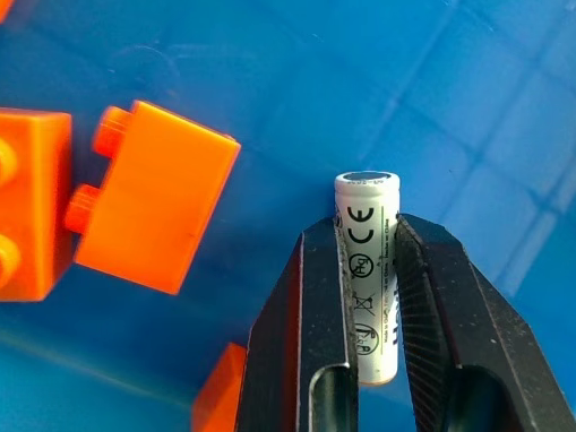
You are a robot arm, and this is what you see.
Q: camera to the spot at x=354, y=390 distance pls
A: 6.1 cm
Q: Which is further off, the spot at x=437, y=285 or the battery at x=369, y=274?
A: the battery at x=369, y=274
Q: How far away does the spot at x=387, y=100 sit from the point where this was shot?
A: 10.5 cm
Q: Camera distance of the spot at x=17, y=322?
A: 10.1 cm
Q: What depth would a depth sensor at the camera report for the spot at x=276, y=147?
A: 10.2 cm
